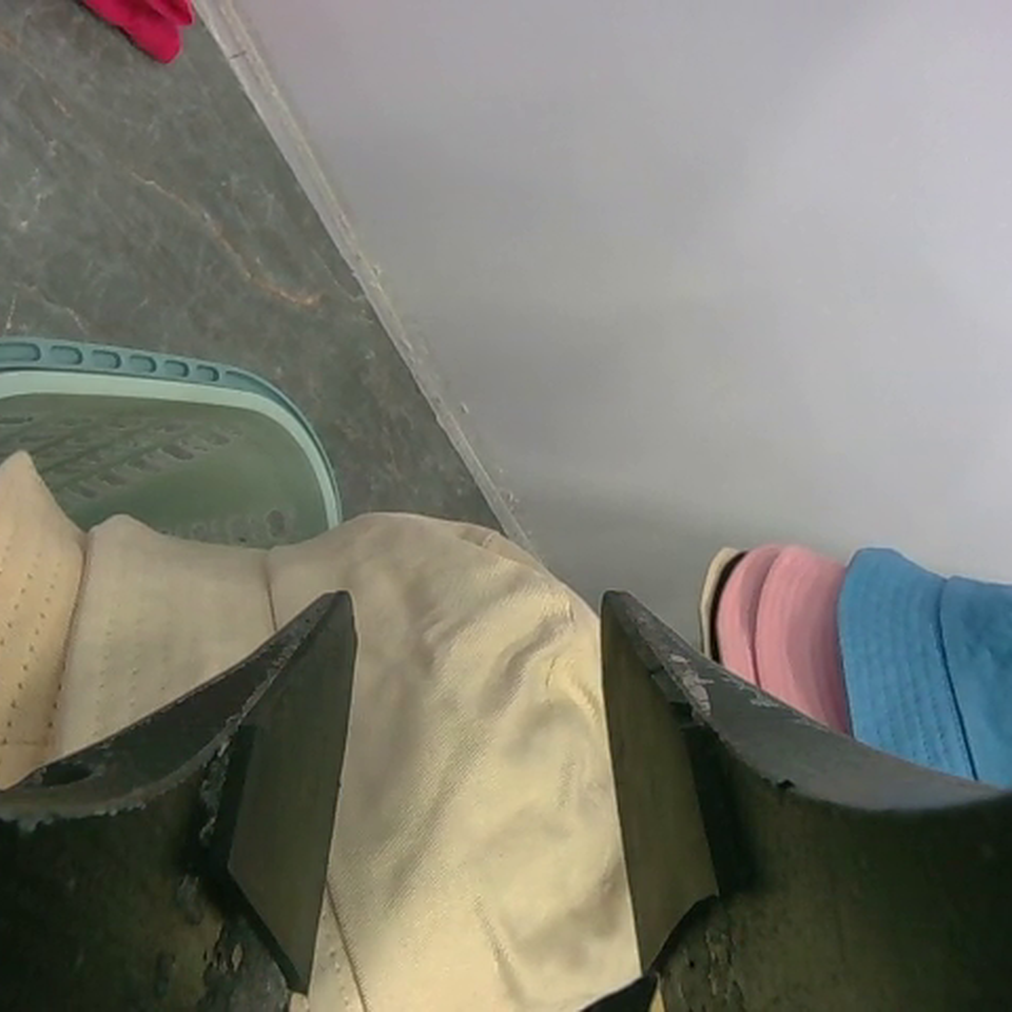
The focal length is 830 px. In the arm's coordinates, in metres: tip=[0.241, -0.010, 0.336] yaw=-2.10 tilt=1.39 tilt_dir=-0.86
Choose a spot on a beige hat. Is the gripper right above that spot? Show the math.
Beige hat: pixel (477, 894)
Spot straight below the gripper: (66, 658)
Error right in the image ≈ 0.051 m
Error up in the image ≈ -0.055 m
Image right, in the arm's axes = (cos(yaw), sin(yaw)) = (cos(-2.10), sin(-2.10)) = (-0.505, -0.863)
Image up, in the arm's axes = (-sin(yaw), cos(yaw)) = (0.863, -0.505)
Move = error right × image right + error up × image up = 0.051 × (-0.505, -0.863) + (-0.055) × (0.863, -0.505) = (-0.073, -0.016) m
Target = tip + move = (0.241, -0.010) + (-0.073, -0.016) = (0.168, -0.026) m
Distance to move = √((-0.073)² + (-0.016)²) = 0.075 m
Lined up (within 0.02 m)? 0.075 ≥ 0.02, so no
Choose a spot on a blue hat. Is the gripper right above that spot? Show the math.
Blue hat: pixel (1010, 686)
Spot straight below the gripper: (66, 658)
Error right in the image ≈ 0.331 m
Error up in the image ≈ 0.007 m (measured in the arm's xy plane; from this camera angle, the point appears below the landing spot)
Image right, in the arm's axes = (cos(yaw), sin(yaw)) = (cos(-2.10), sin(-2.10)) = (-0.505, -0.863)
Image up, in the arm's axes = (-sin(yaw), cos(yaw)) = (0.863, -0.505)
Move = error right × image right + error up × image up = 0.331 × (-0.505, -0.863) + 0.007 × (0.863, -0.505) = (-0.161, -0.289) m
Target = tip + move = (0.241, -0.010) + (-0.161, -0.289) = (0.080, -0.299) m
Distance to move = √((-0.161)² + (-0.289)²) = 0.331 m
Lined up (within 0.02 m)? 0.331 ≥ 0.02, so no
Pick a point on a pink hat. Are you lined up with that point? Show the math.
Pink hat: pixel (800, 665)
Spot straight below the gripper: (66, 658)
Error right in the image ≈ 0.323 m
Error up in the image ≈ 0.023 m
Image right, in the arm's axes = (cos(yaw), sin(yaw)) = (cos(-2.10), sin(-2.10)) = (-0.505, -0.863)
Image up, in the arm's axes = (-sin(yaw), cos(yaw)) = (0.863, -0.505)
Move = error right × image right + error up × image up = 0.323 × (-0.505, -0.863) + 0.023 × (0.863, -0.505) = (-0.143, -0.290) m
Target = tip + move = (0.241, -0.010) + (-0.143, -0.290) = (0.098, -0.300) m
Distance to move = √((-0.143)² + (-0.290)²) = 0.323 m
Lined up (within 0.02 m)? 0.323 ≥ 0.02, so no
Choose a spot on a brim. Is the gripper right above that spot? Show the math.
Brim: pixel (899, 684)
Spot straight below the gripper: (66, 658)
Error right in the image ≈ 0.322 m
Error up in the image ≈ 0.011 m (measured in the arm's xy plane; from this camera angle, the point appears below the landing spot)
Image right, in the arm's axes = (cos(yaw), sin(yaw)) = (cos(-2.10), sin(-2.10)) = (-0.505, -0.863)
Image up, in the arm's axes = (-sin(yaw), cos(yaw)) = (0.863, -0.505)
Move = error right × image right + error up × image up = 0.322 × (-0.505, -0.863) + 0.011 × (0.863, -0.505) = (-0.153, -0.283) m
Target = tip + move = (0.241, -0.010) + (-0.153, -0.283) = (0.088, -0.293) m
Distance to move = √((-0.153)² + (-0.283)²) = 0.322 m
Lined up (within 0.02 m)? 0.322 ≥ 0.02, so no
